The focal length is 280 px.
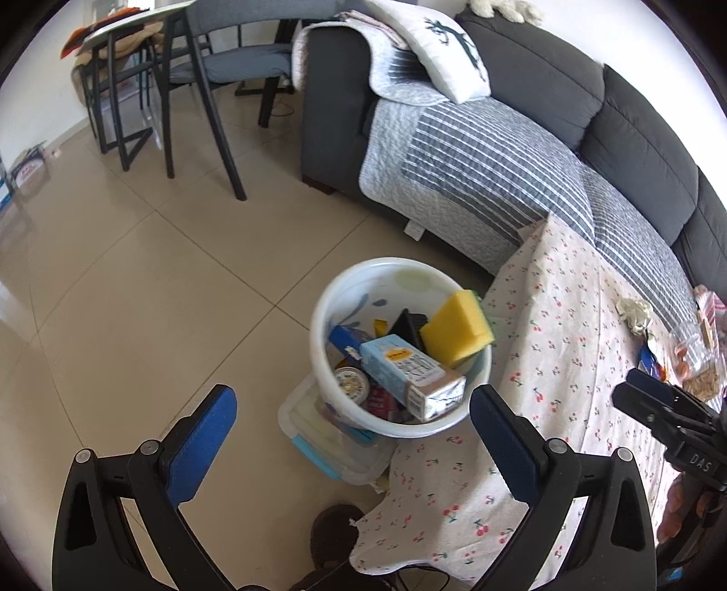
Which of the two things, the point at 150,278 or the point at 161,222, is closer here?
the point at 150,278

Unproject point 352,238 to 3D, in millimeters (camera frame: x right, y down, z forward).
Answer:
(-10, -188, 747)

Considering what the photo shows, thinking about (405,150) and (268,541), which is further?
(405,150)

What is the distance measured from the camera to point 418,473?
0.843 feet

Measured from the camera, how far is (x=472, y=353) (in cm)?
26.4

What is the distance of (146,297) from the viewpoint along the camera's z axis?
0.55 metres

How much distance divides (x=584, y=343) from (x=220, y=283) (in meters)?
0.72

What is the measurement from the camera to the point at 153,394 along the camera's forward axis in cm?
44.9

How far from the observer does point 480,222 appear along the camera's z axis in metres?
0.56

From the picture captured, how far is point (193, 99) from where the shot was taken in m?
1.20

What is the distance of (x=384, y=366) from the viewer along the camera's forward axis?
27.8cm

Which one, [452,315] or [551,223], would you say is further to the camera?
[551,223]

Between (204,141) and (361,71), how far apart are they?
0.83 metres

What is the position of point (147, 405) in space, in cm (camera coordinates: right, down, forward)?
(-43.1, 20.3, 43.4)

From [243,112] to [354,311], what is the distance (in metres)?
1.39

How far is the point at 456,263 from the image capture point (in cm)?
76.0

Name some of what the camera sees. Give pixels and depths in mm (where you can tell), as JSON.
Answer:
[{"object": "bin", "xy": [400, 423]}, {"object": "dark wedge", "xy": [406, 323], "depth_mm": 349}, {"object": "round dining table", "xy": [132, 22]}, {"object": "crumpled tissue", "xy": [634, 312]}, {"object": "floor", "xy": [136, 291], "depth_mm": 546}, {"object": "grey sofa", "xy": [636, 136]}]

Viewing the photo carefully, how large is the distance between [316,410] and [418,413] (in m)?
0.20
